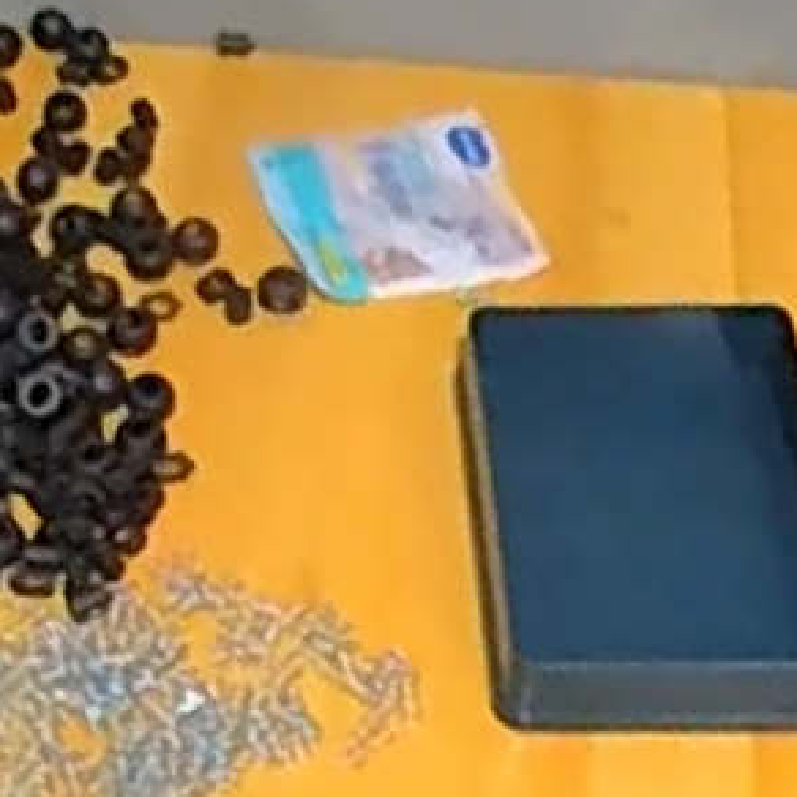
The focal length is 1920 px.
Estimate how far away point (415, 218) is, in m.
0.69
